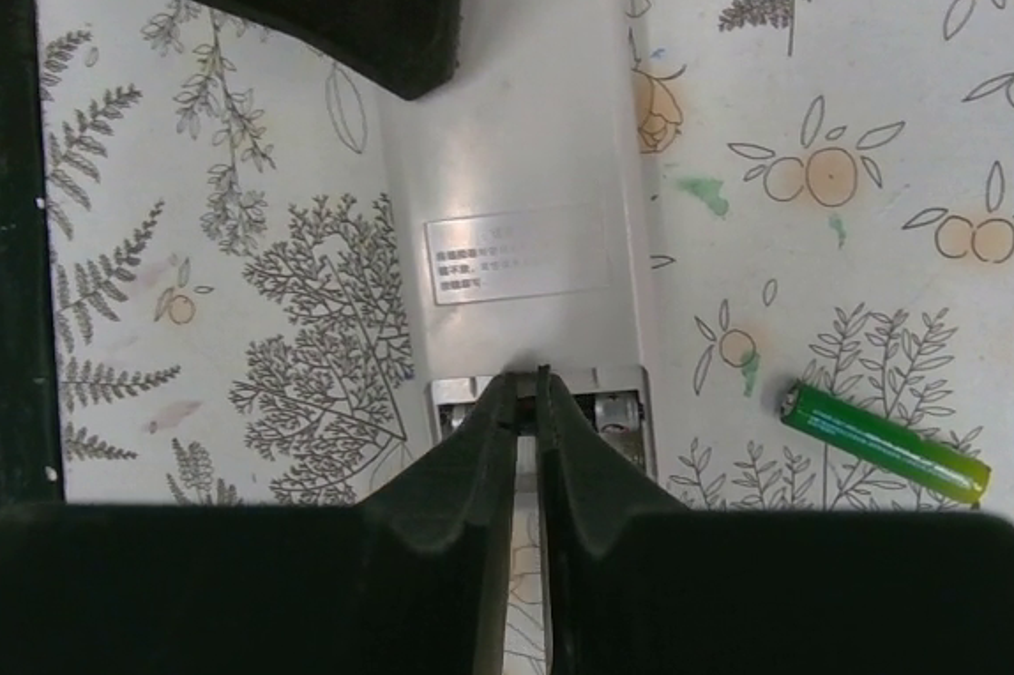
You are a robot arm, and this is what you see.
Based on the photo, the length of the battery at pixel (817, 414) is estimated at 4 centimeters.
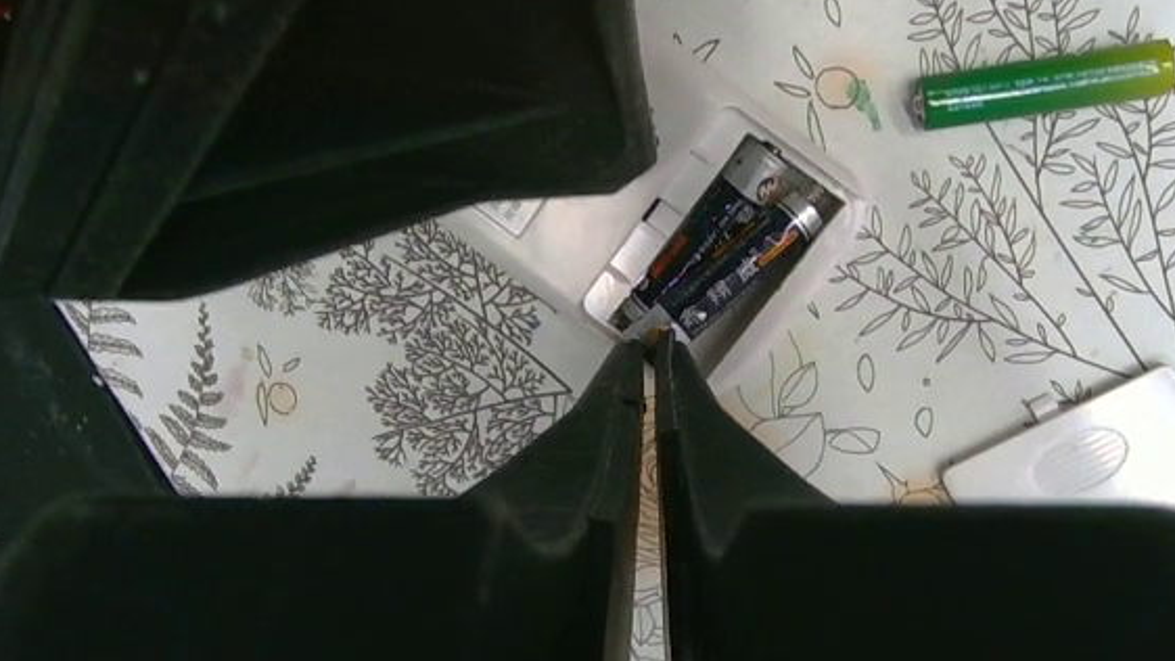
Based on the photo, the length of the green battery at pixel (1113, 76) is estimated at 4 centimeters.
